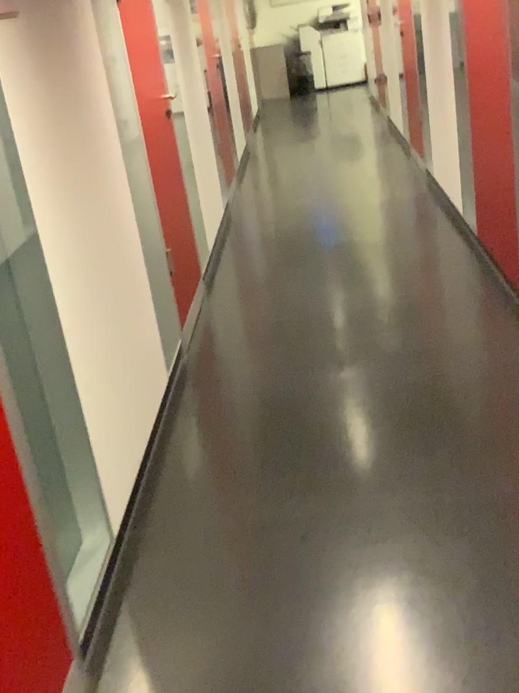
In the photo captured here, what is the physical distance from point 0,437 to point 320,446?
4.95 ft

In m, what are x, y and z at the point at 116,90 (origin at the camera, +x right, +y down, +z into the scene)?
(-0.55, -0.98, 3.65)

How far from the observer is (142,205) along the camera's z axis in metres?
3.76

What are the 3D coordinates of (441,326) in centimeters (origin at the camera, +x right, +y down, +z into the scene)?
(80, -9, 418)

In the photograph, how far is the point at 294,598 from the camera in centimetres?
243

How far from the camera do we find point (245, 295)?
5.00 m

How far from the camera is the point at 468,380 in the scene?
3.60m

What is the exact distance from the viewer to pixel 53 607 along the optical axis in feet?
6.97

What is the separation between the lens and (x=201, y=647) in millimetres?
2290

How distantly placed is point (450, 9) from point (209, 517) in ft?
10.2

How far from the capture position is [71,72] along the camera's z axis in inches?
112

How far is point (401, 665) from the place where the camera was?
213 centimetres

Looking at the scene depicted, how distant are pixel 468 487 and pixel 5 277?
57.8 inches

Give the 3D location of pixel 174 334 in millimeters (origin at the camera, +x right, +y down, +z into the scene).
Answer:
(-393, -51, 4367)

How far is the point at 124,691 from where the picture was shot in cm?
218

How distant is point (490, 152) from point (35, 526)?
114 inches
